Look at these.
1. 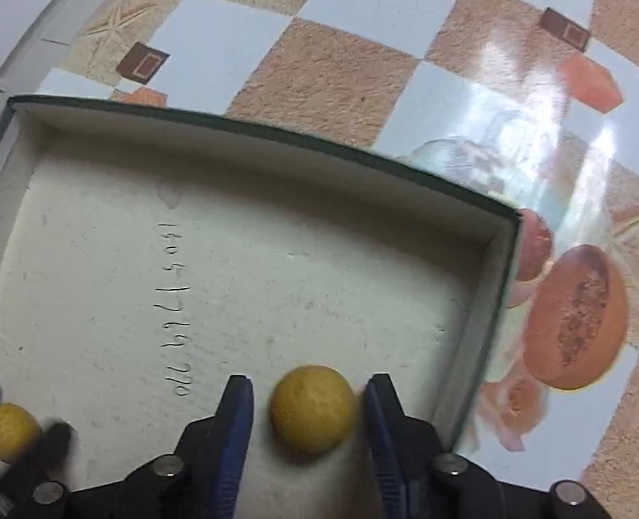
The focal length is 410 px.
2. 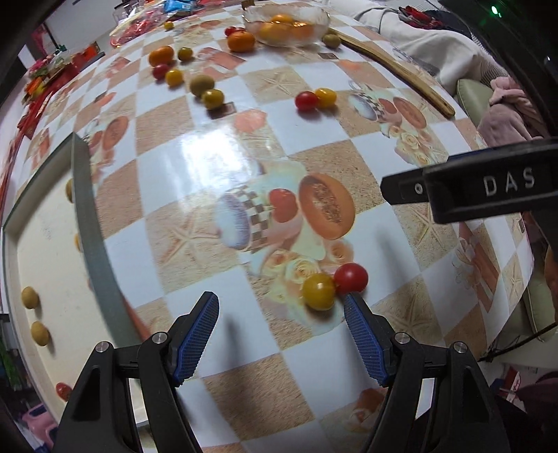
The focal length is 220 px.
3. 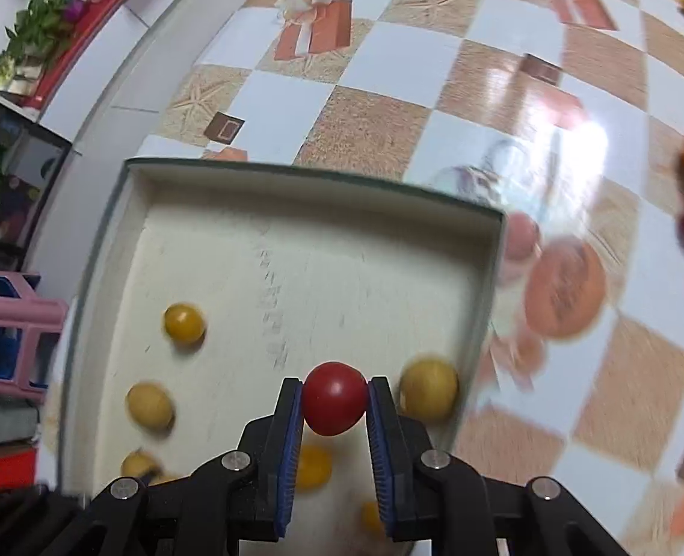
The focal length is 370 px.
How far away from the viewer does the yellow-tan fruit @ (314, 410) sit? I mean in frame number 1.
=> It's 106 mm away.
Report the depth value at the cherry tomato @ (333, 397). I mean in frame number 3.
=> That's 110 mm.
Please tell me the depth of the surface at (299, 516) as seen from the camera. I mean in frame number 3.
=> Depth: 156 mm.
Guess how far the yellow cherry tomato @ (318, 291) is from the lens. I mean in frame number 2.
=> It's 125 mm away.
